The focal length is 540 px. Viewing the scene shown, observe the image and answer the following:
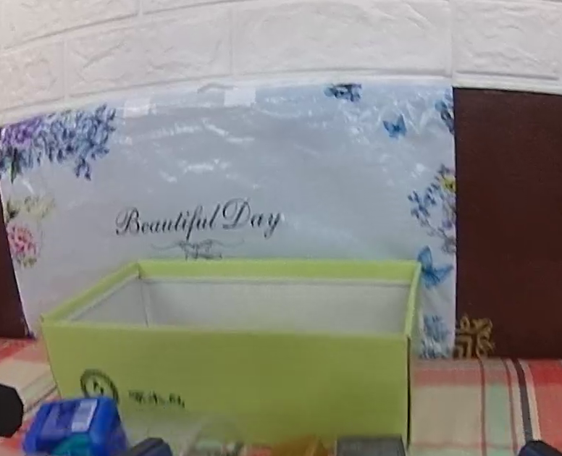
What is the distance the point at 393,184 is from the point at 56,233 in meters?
0.357

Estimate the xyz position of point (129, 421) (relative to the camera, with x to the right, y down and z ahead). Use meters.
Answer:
(-0.118, 0.142, 0.378)

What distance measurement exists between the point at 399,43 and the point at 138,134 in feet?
0.842

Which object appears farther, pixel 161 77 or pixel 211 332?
pixel 161 77

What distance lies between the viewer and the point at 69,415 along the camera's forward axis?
0.313m

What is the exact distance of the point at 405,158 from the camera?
1.478 feet

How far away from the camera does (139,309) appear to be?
519mm

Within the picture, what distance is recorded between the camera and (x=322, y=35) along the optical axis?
0.472m

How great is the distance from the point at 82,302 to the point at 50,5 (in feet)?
1.130

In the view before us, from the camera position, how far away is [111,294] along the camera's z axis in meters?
0.479

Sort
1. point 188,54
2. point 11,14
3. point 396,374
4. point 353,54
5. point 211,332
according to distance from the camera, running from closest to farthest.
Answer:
point 396,374
point 211,332
point 353,54
point 188,54
point 11,14

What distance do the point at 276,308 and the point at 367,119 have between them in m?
0.189

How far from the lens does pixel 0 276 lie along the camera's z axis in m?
0.593

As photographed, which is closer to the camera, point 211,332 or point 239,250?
point 211,332

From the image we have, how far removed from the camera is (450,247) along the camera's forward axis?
0.454 meters

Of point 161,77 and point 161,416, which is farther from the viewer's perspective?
point 161,77

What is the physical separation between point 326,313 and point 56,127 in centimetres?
34.3

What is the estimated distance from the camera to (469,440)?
1.097 feet

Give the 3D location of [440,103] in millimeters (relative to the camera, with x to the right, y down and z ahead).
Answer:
(132, -108, 435)

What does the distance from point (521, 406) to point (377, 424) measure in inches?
4.99

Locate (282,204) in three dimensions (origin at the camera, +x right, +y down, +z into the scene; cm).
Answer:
(0.1, -2.1, 48.5)

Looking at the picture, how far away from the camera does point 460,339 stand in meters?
0.466

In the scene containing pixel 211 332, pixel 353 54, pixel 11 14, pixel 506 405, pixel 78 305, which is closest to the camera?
pixel 211 332
